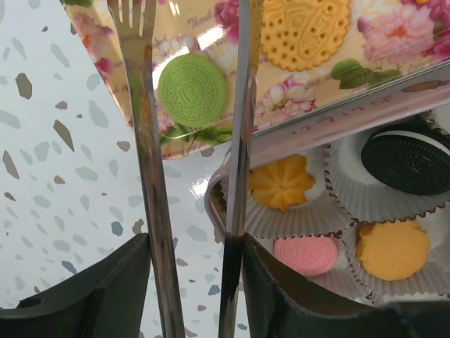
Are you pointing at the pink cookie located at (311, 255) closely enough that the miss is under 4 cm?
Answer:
No
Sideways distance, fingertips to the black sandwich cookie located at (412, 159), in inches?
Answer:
Right: 4.3 in
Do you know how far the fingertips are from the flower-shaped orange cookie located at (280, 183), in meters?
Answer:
0.073 m
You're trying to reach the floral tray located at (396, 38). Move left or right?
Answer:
Right
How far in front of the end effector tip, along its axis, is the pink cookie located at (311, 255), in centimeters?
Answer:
2.8 cm
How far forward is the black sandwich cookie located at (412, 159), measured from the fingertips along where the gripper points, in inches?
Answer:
1.2 in
